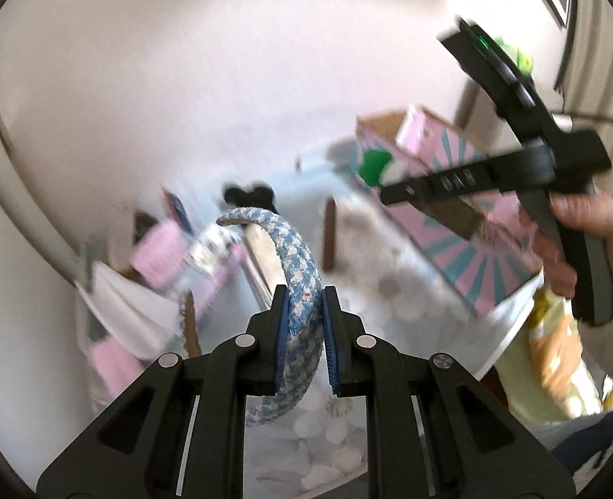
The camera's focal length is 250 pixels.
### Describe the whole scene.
A black gripper holds a curved, blue-and-white patterned band above a pale table. Assorted small items, some of them pink and white, are piled on the left, and an open patterned box sits on the right. A hand at the right edge holds another black gripper.

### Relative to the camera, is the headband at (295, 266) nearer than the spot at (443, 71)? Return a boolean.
True

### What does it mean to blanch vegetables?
Boil briefly, then cool in ice water

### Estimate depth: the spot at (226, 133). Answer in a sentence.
It's roughly 33.1 cm from the lens.

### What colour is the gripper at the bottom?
Black

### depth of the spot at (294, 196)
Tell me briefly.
40.7 cm from the camera.

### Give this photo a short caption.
Grippers over a cluttered tabletop

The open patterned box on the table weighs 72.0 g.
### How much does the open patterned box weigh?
72.0 g

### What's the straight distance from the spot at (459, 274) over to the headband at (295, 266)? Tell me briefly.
Straight line: 26.5 cm.

